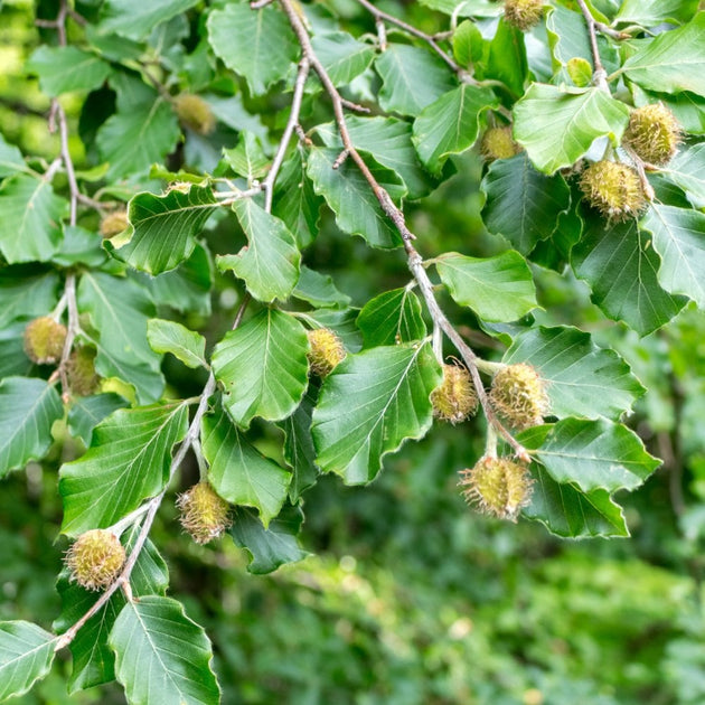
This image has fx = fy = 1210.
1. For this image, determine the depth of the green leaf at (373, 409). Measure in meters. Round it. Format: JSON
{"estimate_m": 0.43}
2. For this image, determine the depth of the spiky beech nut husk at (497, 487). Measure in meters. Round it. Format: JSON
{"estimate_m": 0.42}
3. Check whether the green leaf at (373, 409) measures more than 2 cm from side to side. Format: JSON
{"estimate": true}
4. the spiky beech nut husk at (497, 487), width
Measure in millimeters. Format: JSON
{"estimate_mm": 26}
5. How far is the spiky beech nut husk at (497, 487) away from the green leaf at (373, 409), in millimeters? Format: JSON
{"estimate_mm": 52}
